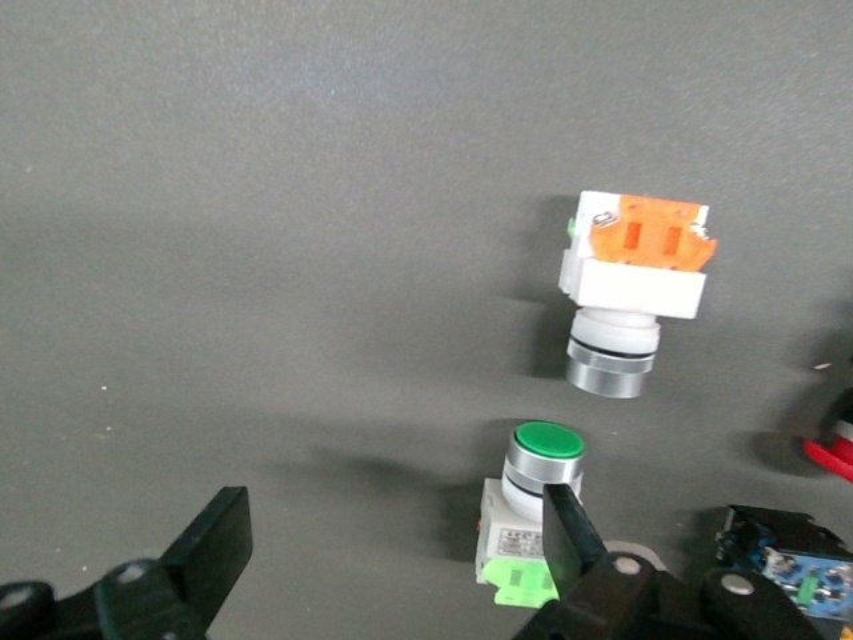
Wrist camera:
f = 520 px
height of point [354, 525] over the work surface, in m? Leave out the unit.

0.000

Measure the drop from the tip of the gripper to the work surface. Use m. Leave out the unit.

0.041

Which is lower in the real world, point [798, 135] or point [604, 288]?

point [798, 135]

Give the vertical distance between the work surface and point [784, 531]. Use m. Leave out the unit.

0.016

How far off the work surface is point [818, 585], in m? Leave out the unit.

0.029

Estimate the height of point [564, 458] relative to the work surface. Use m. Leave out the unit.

0.026

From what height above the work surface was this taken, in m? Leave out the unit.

0.182

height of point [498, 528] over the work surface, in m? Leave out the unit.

0.038

